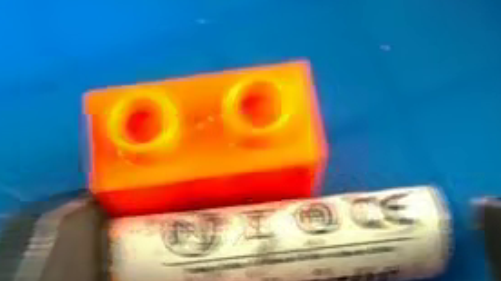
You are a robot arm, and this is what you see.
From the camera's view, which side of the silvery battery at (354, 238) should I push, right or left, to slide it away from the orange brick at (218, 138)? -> Left
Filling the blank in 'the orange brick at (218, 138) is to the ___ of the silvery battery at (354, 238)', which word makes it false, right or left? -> Right
